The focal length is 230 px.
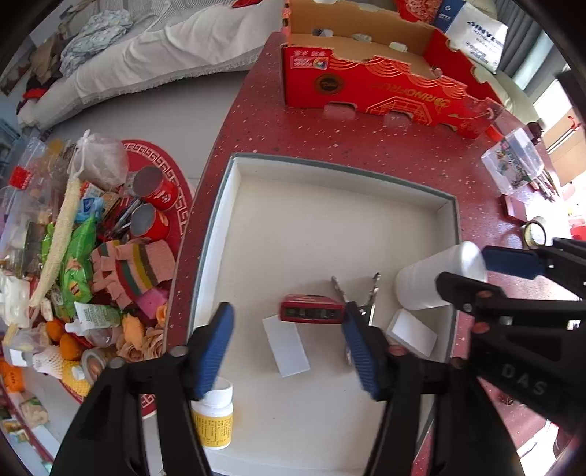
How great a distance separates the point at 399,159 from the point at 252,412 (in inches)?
11.45

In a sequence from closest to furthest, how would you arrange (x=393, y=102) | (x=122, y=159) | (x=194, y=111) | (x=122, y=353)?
1. (x=393, y=102)
2. (x=122, y=353)
3. (x=122, y=159)
4. (x=194, y=111)

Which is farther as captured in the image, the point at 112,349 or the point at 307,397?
the point at 112,349

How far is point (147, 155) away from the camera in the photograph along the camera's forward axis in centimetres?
44.5

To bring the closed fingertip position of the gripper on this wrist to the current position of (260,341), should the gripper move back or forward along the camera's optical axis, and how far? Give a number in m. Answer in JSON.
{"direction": "forward", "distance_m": 0.041}

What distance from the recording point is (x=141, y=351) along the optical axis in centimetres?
30.7

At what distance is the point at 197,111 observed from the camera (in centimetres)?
82.4

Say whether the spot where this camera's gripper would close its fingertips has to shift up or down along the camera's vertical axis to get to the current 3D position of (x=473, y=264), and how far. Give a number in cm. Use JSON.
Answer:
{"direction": "up", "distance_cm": 2.6}

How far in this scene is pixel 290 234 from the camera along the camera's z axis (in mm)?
190

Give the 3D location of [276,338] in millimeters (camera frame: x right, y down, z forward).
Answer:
(-8, 66, 159)

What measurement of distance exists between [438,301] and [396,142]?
184 mm

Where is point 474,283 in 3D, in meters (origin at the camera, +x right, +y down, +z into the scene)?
(0.099, 0.018, 0.087)

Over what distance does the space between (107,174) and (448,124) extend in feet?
2.077

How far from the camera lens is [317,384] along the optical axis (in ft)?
0.531

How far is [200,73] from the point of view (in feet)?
2.456

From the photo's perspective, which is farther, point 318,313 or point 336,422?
point 336,422

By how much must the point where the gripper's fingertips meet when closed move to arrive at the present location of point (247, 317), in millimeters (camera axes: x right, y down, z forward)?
(-32, 21, 46)

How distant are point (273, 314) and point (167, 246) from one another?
298 mm

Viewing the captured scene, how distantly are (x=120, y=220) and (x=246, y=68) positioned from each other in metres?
0.841

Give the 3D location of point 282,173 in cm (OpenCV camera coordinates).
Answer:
(-0.4, -6.6, 18.8)

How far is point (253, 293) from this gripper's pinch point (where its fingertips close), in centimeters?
5.7

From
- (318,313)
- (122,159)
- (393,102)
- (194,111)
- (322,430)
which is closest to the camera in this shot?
(318,313)

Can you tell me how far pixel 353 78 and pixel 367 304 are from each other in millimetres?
220

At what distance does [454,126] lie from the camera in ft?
0.692

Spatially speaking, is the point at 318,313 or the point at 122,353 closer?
the point at 318,313

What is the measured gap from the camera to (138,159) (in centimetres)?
44.4

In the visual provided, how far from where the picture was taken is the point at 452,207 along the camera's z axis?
0.164m
